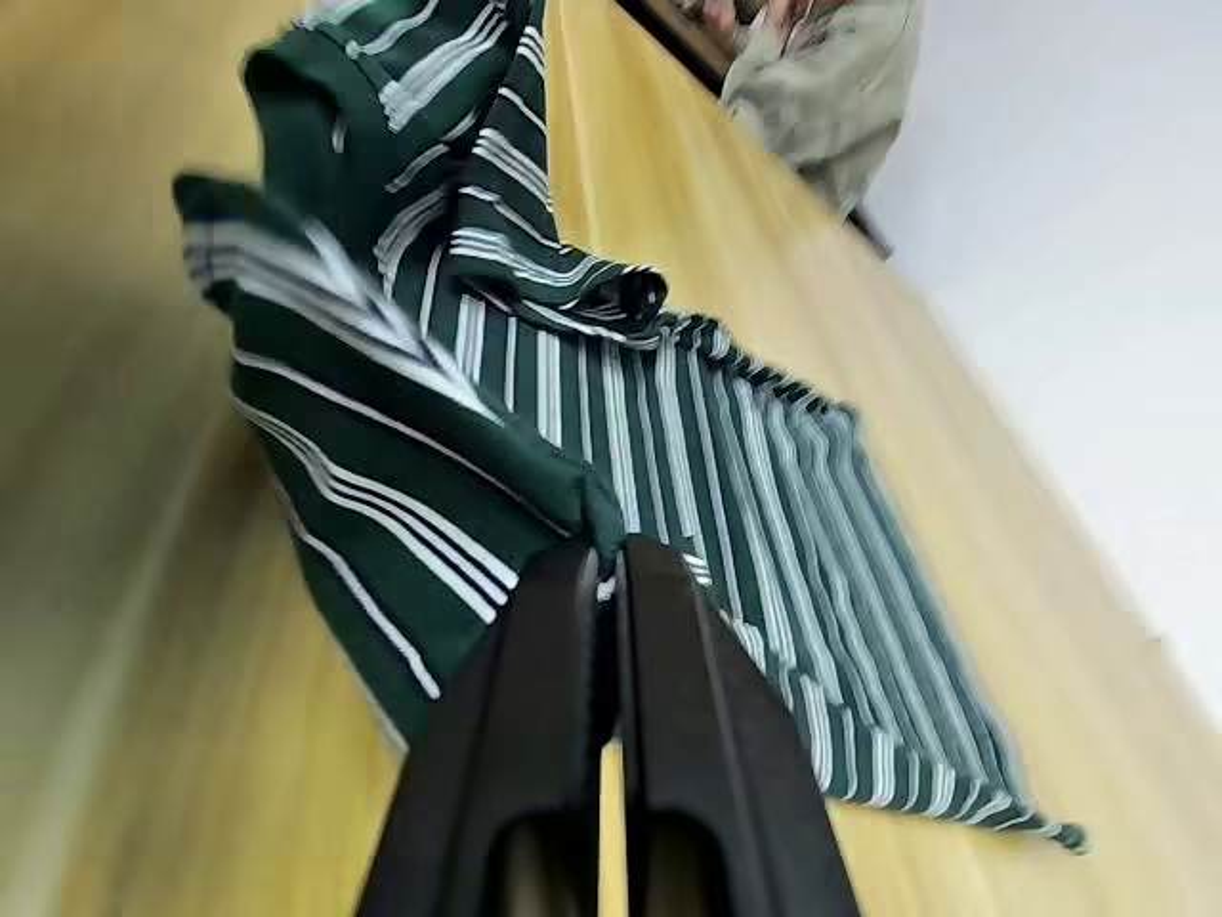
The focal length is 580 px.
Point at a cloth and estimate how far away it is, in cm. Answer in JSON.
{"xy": [816, 90], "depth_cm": 92.8}
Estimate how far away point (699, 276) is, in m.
0.425
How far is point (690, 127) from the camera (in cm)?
64.5
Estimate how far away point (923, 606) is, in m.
0.347
